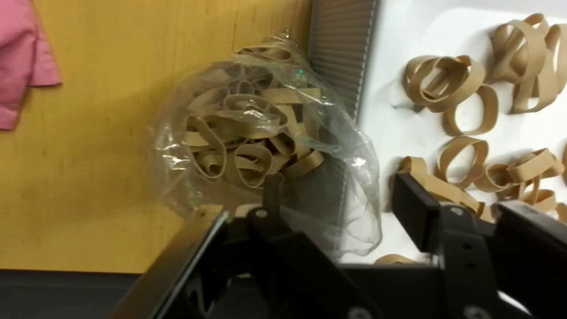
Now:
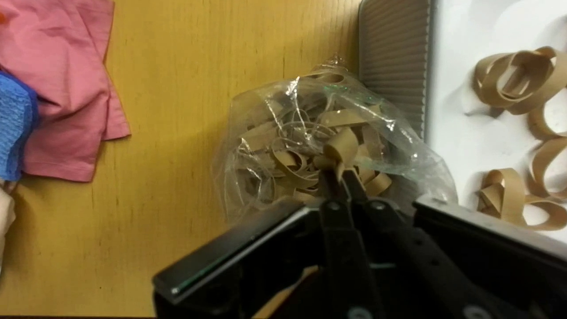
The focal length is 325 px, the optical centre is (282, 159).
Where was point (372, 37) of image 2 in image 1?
[323, 16]
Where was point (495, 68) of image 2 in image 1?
[421, 69]
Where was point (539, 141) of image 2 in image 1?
[449, 138]
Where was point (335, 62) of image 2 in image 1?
[286, 35]
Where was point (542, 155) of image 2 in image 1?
[449, 150]
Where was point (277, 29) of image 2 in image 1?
out of view
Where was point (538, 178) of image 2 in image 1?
[443, 169]
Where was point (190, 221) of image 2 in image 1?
[126, 180]
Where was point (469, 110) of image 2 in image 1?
[397, 103]
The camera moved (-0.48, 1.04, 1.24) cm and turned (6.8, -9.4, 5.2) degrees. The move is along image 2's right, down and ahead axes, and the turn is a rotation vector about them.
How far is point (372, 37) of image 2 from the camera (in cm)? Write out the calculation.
Same point in image 1: (323, 16)
Lens distortion: small
Corrected for the turn = (323, 16) rotated by (-6.8, 9.4, -5.2) degrees = (364, 51)
Disparity in y = 51 - 37 = 14 px
Pixels from centre = 51 - 159 = -108 px
Depth = (focal length * move down - pixels from centre * move ahead) / disparity = (325 * 1.04 - (-108) * 1.24) / 14 = (338 - (-133.92)) / 14 = 471.92 / 14 = 33.7 cm
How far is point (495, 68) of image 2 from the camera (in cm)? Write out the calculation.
Same point in image 1: (421, 69)
Lens distortion: small
Corrected for the turn = (421, 69) rotated by (-6.8, 9.4, -5.2) degrees = (476, 88)
Disparity in y = 88 - 68 = 20 px
Pixels from centre = 88 - 159 = -71 px
Depth = (focal length * move down - pixels from centre * move ahead) / disparity = (325 * 1.04 - (-71) * 1.24) / 20 = (338 - (-88.04)) / 20 = 426.04 / 20 = 21.3 cm
